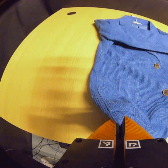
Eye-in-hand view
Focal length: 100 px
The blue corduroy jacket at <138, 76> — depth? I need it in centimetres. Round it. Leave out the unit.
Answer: 23
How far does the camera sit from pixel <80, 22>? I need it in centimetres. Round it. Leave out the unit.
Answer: 35
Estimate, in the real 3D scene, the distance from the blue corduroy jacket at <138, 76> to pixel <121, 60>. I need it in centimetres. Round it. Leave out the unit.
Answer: 7
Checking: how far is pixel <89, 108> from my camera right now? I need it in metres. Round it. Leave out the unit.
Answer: 0.23
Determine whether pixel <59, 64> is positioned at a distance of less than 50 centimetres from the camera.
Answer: yes
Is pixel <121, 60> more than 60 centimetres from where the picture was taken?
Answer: no
